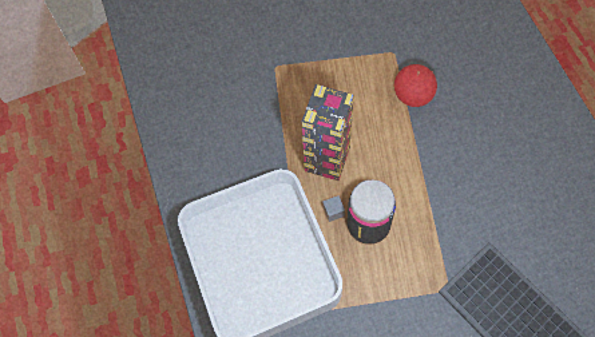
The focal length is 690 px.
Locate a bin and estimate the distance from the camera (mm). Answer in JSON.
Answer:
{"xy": [260, 258], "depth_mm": 1230}

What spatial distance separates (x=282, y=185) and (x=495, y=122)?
43.7 centimetres

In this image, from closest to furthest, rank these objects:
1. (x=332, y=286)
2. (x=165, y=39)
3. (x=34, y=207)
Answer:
1. (x=332, y=286)
2. (x=165, y=39)
3. (x=34, y=207)

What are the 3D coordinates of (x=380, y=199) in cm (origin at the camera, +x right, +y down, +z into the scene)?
(13.8, 5.2, 114.2)

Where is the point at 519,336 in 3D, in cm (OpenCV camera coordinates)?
(37.1, 28.0, 114.2)

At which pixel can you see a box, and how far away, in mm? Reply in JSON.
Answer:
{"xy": [326, 131], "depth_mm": 1121}

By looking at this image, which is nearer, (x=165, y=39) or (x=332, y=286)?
(x=332, y=286)

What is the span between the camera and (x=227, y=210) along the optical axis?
1270 millimetres

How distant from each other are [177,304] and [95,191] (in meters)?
0.45

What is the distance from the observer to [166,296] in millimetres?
2025

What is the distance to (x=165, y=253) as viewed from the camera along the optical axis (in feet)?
6.82

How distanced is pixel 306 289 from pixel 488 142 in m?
0.45

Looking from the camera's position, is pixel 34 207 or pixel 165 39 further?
pixel 34 207

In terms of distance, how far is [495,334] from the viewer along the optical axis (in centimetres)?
114.5

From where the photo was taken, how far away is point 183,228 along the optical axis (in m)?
1.23

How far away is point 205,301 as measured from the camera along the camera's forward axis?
3.781ft

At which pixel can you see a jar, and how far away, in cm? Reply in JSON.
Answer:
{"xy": [371, 211], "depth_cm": 113.4}

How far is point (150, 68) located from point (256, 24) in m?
0.23

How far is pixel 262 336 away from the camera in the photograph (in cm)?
115.5

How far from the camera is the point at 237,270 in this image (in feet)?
4.01
